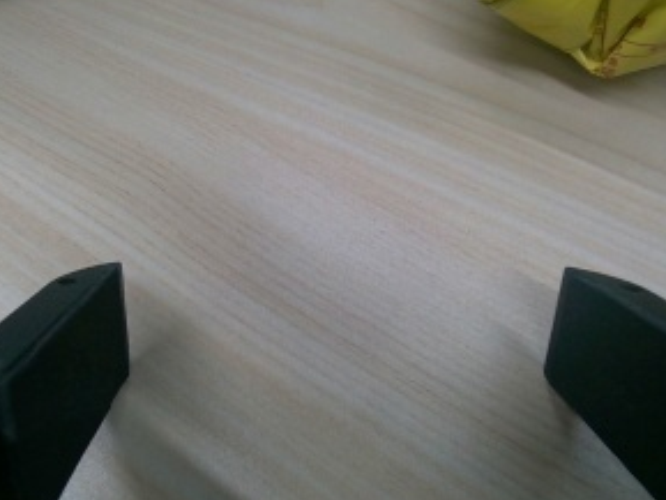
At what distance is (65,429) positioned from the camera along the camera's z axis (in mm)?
64

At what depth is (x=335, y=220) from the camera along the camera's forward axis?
0.392ft

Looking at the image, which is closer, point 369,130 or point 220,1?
point 369,130

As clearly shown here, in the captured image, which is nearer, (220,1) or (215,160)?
(215,160)

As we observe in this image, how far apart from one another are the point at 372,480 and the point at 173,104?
104mm

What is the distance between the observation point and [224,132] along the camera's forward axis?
0.426 ft

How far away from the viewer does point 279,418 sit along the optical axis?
0.096 meters

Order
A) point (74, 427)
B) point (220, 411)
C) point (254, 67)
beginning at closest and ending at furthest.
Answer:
point (74, 427), point (220, 411), point (254, 67)

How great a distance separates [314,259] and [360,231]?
0.043ft

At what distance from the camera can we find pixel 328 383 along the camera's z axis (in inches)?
3.96

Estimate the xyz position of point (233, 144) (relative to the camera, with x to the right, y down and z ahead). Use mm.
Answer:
(-26, -27, 128)

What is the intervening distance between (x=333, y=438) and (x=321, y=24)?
0.119 meters

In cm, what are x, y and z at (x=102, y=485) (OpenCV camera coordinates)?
(-4.2, 4.3, 8.8)

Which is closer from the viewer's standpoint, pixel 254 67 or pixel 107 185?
pixel 107 185

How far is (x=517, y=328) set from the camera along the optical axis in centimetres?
11.0

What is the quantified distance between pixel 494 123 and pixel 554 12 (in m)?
0.028

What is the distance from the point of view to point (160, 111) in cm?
13.2

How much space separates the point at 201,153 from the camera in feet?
0.413

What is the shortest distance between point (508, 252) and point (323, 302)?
0.045m

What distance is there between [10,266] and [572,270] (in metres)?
0.113

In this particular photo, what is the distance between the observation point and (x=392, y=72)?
0.144 meters

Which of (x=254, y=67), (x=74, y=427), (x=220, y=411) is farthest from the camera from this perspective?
(x=254, y=67)

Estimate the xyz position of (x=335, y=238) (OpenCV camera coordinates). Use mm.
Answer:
(0, -3, 117)
